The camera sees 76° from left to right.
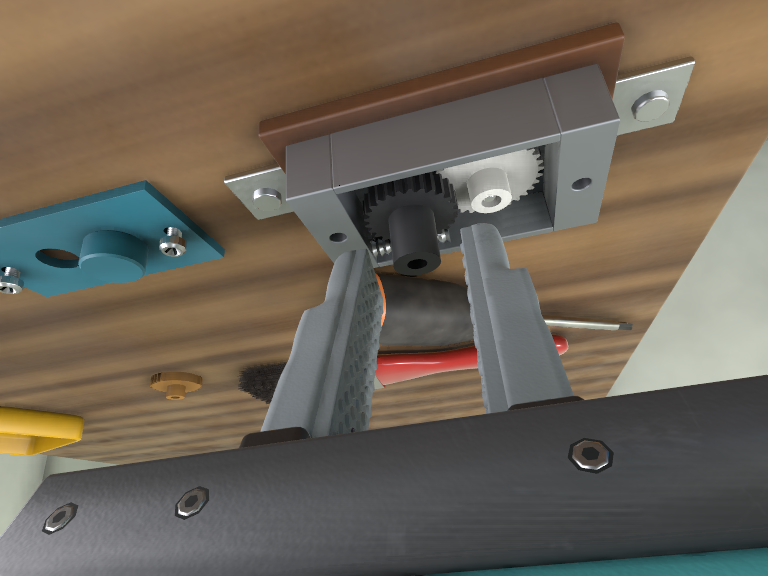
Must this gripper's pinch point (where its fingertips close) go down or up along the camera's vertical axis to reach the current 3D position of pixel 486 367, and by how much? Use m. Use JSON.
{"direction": "down", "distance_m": 0.022}

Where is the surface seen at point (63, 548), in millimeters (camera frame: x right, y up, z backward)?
(-42, -34, -65)

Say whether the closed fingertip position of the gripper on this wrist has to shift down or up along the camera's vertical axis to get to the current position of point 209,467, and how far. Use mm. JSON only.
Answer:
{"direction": "down", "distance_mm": 32}

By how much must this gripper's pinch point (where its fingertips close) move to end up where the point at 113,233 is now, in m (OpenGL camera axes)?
(-0.109, 0.013, -0.026)

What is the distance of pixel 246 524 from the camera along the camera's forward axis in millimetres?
60

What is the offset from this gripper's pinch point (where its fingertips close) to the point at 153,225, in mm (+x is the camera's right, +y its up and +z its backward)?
(-95, 16, -27)

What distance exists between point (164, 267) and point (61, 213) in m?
0.045

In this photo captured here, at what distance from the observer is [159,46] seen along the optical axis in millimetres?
121

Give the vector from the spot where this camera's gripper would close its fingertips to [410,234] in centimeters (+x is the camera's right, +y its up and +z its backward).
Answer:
(-0.4, 0.8, 1.1)

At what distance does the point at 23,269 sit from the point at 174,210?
77 mm

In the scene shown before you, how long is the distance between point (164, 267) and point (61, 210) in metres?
0.046

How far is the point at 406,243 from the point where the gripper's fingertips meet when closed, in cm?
1.4

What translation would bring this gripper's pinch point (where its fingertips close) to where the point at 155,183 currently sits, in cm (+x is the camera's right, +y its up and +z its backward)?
(-8.7, 2.8, -1.3)

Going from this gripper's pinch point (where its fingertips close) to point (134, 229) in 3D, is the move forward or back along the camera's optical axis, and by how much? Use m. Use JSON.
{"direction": "forward", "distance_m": 0.028}

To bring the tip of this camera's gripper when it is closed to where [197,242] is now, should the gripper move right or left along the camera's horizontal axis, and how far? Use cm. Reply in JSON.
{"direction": "left", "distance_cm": 8.3}

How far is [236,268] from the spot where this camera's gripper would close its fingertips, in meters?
0.102

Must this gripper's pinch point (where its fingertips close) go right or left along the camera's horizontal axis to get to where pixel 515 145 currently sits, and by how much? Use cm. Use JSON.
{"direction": "right", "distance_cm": 2.2}

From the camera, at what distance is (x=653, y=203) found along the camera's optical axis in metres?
0.201

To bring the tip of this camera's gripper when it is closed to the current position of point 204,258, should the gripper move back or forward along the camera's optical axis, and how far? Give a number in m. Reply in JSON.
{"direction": "forward", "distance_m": 0.050}

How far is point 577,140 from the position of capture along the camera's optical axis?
12.5cm
